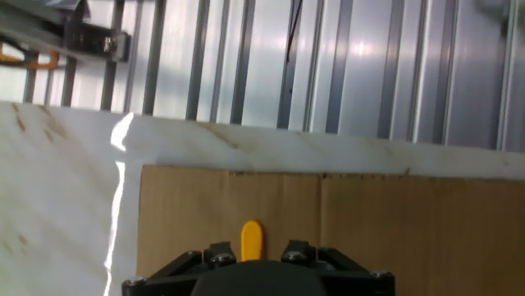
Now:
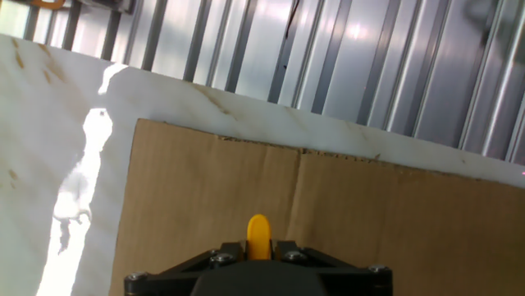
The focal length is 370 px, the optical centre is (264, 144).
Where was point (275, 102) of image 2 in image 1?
[285, 128]
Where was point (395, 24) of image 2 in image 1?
[402, 29]
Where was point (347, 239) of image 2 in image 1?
[388, 271]
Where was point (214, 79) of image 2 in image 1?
[218, 114]
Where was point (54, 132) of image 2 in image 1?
[60, 193]
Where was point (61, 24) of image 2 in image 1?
[59, 82]
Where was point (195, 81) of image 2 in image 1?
[199, 119]
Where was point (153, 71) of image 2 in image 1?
[155, 115]
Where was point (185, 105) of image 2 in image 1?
[191, 145]
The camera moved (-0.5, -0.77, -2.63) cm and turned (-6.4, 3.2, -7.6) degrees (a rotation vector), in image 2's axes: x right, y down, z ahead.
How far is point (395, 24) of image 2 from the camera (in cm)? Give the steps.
Same point in image 1: (402, 29)
Lens distortion: small
With the camera's turn undone = (402, 29) rotated by (6.4, -3.2, 7.6) degrees = (401, 4)
Disparity in y = 4 - 24 = -20 px
Pixels from centre = 4 - 144 = -140 px
Depth = (focal length * move down - pixels from centre * move ahead) / disparity = (370 * (-0.77) - (-140) * (-2.63)) / (-20) = (-284.9 - 368.2) / (-20) = -653.1 / (-20) = 32.7 cm
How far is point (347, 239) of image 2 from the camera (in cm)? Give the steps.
Same point in image 1: (388, 271)
Lens distortion: small
With the camera's turn undone = (388, 271) rotated by (6.4, -3.2, 7.6) degrees = (348, 238)
Disparity in x = 348 - 347 = 1 px, too small to triangulate
Depth ≈ 31.5 cm
